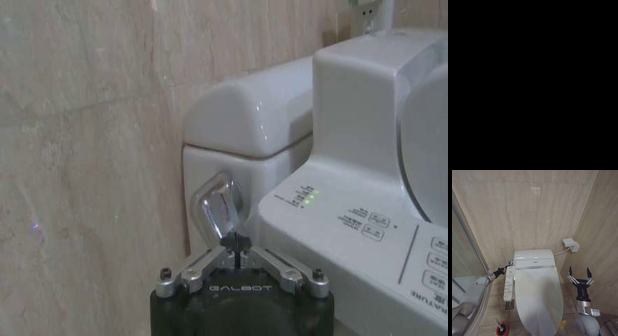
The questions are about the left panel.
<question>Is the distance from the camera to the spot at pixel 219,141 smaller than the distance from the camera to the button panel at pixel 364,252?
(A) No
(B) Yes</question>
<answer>A</answer>
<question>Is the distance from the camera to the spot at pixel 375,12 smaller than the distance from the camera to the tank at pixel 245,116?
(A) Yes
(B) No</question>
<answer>B</answer>
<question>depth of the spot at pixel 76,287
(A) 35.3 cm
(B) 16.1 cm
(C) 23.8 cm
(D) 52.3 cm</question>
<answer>C</answer>
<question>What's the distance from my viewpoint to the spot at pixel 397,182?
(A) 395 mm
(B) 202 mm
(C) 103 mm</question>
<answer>B</answer>
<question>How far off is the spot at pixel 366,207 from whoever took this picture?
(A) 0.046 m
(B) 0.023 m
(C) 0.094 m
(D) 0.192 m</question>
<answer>D</answer>
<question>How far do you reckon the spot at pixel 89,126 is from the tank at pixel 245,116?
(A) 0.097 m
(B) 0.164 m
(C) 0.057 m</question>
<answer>B</answer>
